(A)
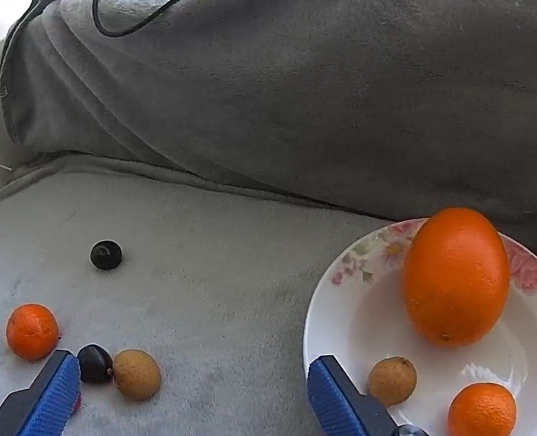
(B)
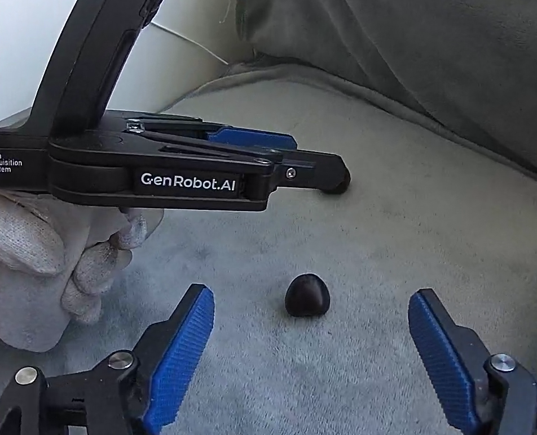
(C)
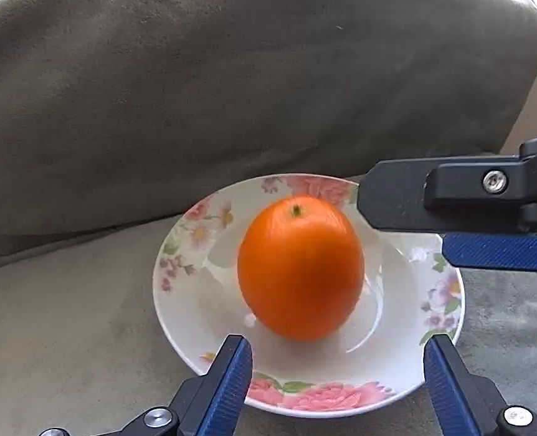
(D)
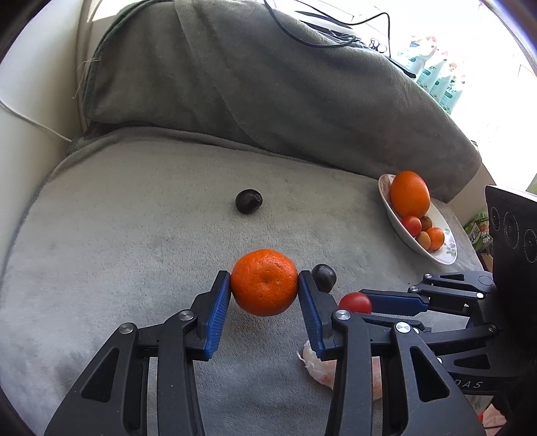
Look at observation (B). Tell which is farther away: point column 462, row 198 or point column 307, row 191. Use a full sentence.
Out of point column 462, row 198 and point column 307, row 191, the one further from the camera is point column 307, row 191.

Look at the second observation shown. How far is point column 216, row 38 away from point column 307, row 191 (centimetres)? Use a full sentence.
From point column 216, row 38 to point column 307, row 191 it is 28.0 cm.

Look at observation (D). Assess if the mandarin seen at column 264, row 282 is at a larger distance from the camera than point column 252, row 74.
No.

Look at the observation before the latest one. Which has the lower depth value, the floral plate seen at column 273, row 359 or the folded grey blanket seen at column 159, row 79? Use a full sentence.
When the floral plate seen at column 273, row 359 and the folded grey blanket seen at column 159, row 79 are compared by distance to the camera, the closer is the floral plate.

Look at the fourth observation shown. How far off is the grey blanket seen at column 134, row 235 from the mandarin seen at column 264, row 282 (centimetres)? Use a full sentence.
In the real scene, the mandarin seen at column 264, row 282 and the grey blanket seen at column 134, row 235 are separated by 11.5 cm, point to point.

